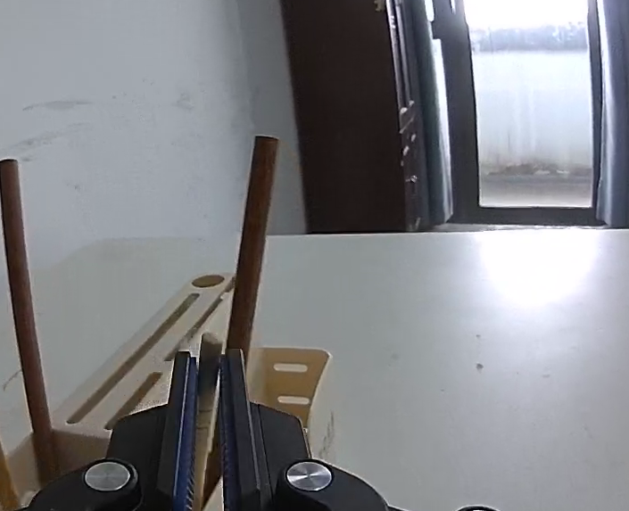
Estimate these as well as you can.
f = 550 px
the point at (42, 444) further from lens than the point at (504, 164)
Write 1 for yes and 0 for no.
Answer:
0
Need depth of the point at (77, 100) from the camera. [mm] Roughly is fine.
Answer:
It's 949 millimeters away.
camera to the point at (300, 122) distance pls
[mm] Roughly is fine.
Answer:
It's roughly 2131 millimeters from the lens.
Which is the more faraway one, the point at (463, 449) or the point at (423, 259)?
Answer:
That would be the point at (423, 259).
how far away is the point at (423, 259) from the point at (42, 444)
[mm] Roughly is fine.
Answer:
approx 640 millimeters
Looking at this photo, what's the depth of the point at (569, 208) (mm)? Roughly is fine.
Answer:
Its depth is about 2876 millimeters.
